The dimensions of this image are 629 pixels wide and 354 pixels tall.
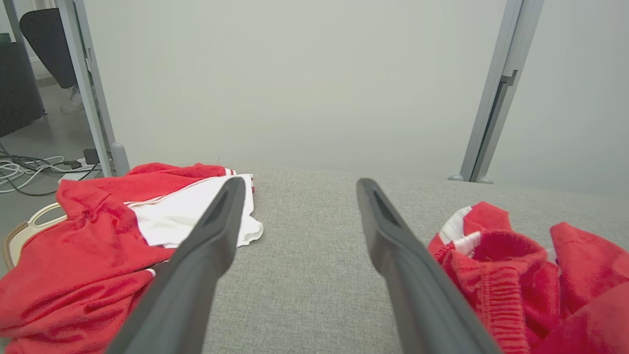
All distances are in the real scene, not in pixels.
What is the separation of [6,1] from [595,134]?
2.396 m

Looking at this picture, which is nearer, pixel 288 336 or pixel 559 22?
pixel 288 336

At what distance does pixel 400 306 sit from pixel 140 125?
90.5 cm

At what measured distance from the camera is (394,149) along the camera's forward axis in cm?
73.4

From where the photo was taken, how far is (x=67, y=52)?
132.4cm

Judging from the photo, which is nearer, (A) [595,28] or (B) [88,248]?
(B) [88,248]

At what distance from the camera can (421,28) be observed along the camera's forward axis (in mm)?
603

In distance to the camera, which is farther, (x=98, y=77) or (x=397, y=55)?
(x=98, y=77)

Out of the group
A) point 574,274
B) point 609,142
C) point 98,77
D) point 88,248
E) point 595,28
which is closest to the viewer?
point 574,274

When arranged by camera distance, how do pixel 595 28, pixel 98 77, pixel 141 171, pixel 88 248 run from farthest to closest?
pixel 98 77
pixel 595 28
pixel 141 171
pixel 88 248

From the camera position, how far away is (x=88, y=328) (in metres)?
0.191

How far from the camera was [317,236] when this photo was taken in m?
0.312

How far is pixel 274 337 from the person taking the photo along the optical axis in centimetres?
21.6

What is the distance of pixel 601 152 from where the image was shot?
665mm

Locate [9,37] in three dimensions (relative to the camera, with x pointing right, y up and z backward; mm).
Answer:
(-1507, 690, -1315)

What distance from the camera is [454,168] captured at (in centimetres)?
73.7

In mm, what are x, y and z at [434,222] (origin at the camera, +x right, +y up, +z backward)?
(137, -52, -337)

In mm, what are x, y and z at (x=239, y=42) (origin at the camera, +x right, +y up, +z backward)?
(-173, 313, -663)

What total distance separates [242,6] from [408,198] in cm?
54.7

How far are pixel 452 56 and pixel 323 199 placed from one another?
1.545ft

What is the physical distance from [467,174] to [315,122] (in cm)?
40.8

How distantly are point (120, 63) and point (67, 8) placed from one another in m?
0.221

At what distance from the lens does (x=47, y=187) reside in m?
1.038
